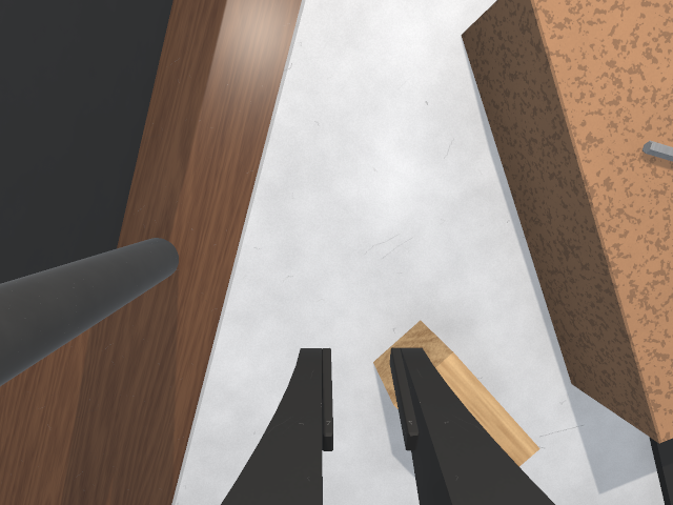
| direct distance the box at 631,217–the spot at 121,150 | 834 millimeters |
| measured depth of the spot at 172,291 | 942 millimeters |
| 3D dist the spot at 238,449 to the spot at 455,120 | 223 millimeters |
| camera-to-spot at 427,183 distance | 244 millimeters |
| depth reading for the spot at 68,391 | 947 millimeters |
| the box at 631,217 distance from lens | 188 millimeters |
